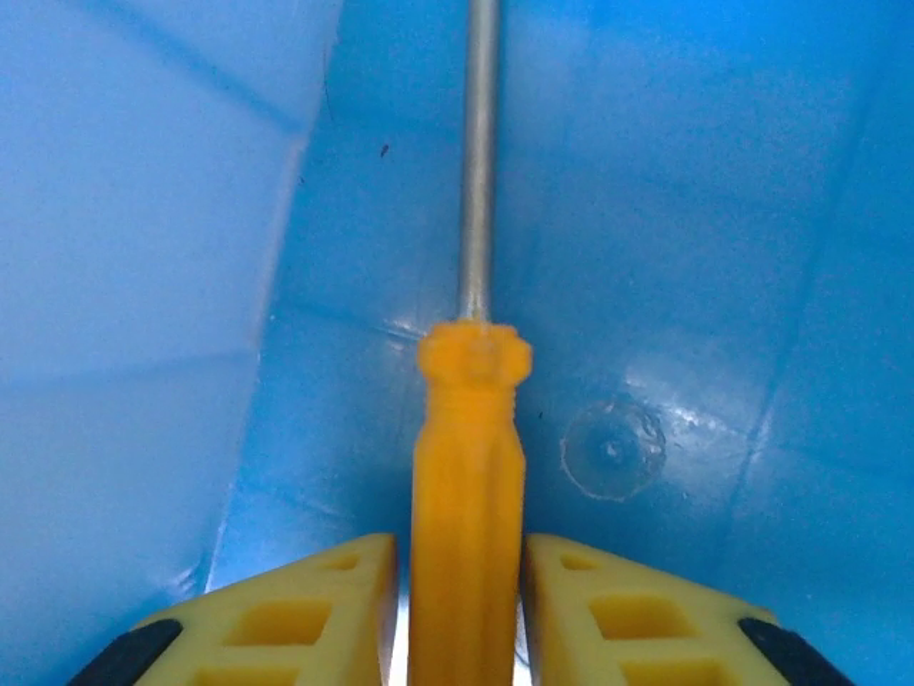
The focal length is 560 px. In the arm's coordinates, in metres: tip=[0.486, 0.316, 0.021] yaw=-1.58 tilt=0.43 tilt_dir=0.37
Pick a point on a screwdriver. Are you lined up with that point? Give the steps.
Screwdriver: at (469, 443)
Spot straight below the gripper: (461, 561)
Offset right in the image ≈ 0.003 m
Offset up in the image ≈ 0.023 m
Image right, in the arm's axes = (cos(yaw), sin(yaw)) = (cos(-1.58), sin(-1.58)) = (-0.009, -1.000)
Image up, in the arm's axes = (-sin(yaw), cos(yaw)) = (1.000, -0.009)
Move = offset right * image right + offset up * image up = 0.003 * (-0.009, -1.000) + 0.023 * (1.000, -0.009) = (0.023, -0.003) m
Goal = tip + move = (0.486, 0.316) + (0.023, -0.003) = (0.509, 0.313) m
Length of the move = sqrt(0.023^2 + (-0.003)^2) = 0.023 m
Lined up (within 0.02 m)? 0.023 >= 0.02, so no
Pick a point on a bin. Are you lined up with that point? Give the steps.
Bin: at (136, 215)
Spot straight below the gripper: (461, 561)
Offset right in the image ≈ -0.031 m
Offset up in the image ≈ 0.052 m
Image right, in the arm's axes = (cos(yaw), sin(yaw)) = (cos(-1.58), sin(-1.58)) = (-0.009, -1.000)
Image up, in the arm's axes = (-sin(yaw), cos(yaw)) = (1.000, -0.009)
Move = offset right * image right + offset up * image up = -0.031 * (-0.009, -1.000) + 0.052 * (1.000, -0.009) = (0.052, 0.031) m
Goal = tip + move = (0.486, 0.316) + (0.052, 0.031) = (0.538, 0.347) m
Length of the move = sqrt(0.052^2 + 0.031^2) = 0.061 m
Lined up (within 0.02 m)? 0.061 >= 0.02, so no
